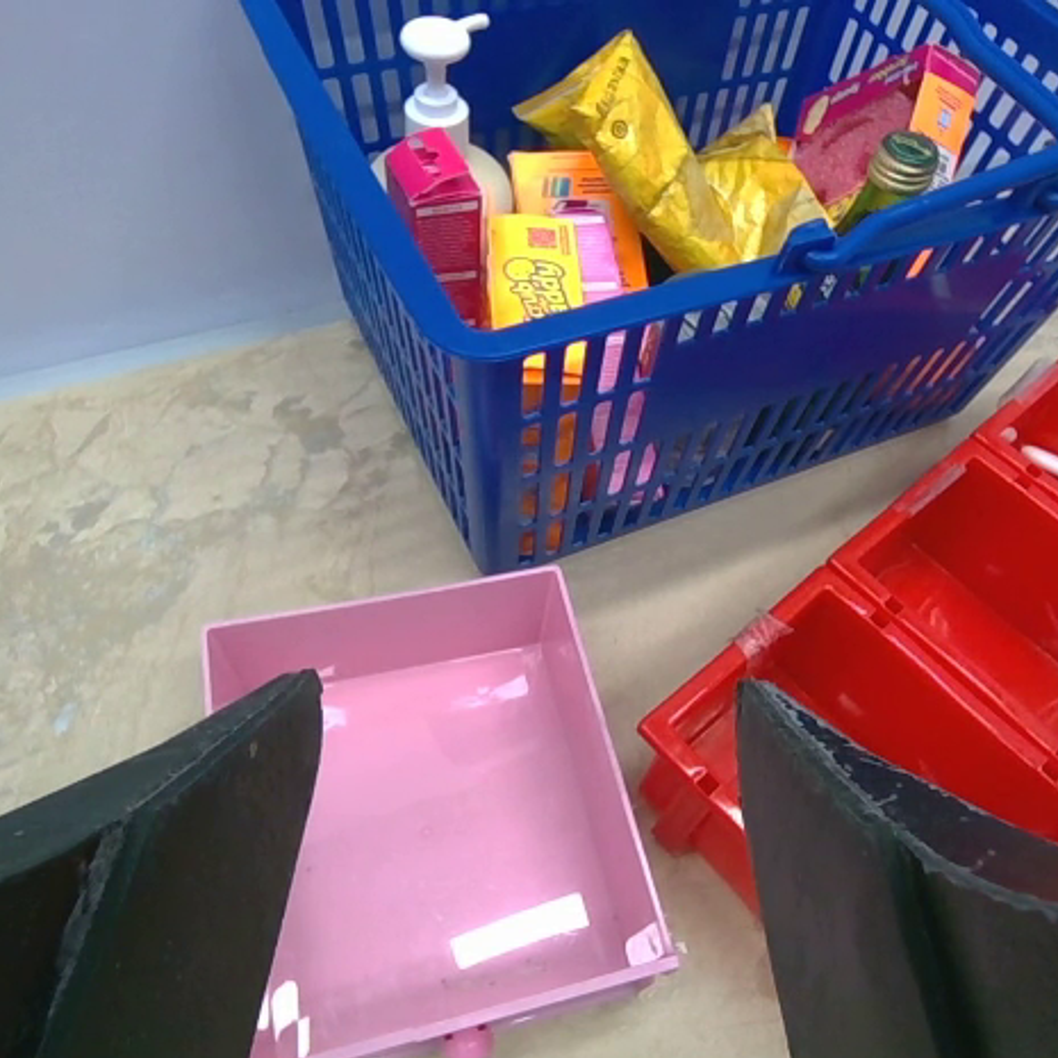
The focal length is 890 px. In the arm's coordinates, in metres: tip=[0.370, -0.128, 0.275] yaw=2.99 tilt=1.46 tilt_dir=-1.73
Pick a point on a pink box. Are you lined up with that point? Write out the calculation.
Pink box: at (447, 820)
Spot straight below the gripper: (504, 977)
Gap right in the image ≈ -0.028 m
Gap up in the image ≈ 0.063 m
Image right, in the arm's axes = (cos(yaw), sin(yaw)) = (cos(2.99), sin(2.99)) = (-0.989, 0.151)
Image up, in the arm's axes = (-sin(yaw), cos(yaw)) = (-0.151, -0.989)
Move = gap right * image right + gap up * image up = -0.028 * (-0.989, 0.151) + 0.063 * (-0.151, -0.989) = (0.018, -0.067) m
Goal = tip + move = (0.370, -0.128) + (0.018, -0.067) = (0.388, -0.195) m
Distance to move = sqrt(0.018^2 + (-0.067)^2) = 0.069 m
Lined up (within 0.02 m)? 0.069 >= 0.02, so no
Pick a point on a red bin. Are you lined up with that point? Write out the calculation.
Red bin: at (1015, 660)
Spot straight below the gripper: (504, 977)
Gap right in the image ≈ 0.264 m
Gap up in the image ≈ 0.156 m
Image right, in the arm's axes = (cos(yaw), sin(yaw)) = (cos(2.99), sin(2.99)) = (-0.989, 0.151)
Image up, in the arm's axes = (-sin(yaw), cos(yaw)) = (-0.151, -0.989)
Move = gap right * image right + gap up * image up = 0.264 * (-0.989, 0.151) + 0.156 * (-0.151, -0.989) = (-0.285, -0.114) m
Goal = tip + move = (0.370, -0.128) + (-0.285, -0.114) = (0.085, -0.242) m
Distance to move = sqrt((-0.285)^2 + (-0.114)^2) = 0.307 m
Lined up (within 0.02 m)? 0.307 >= 0.02, so no
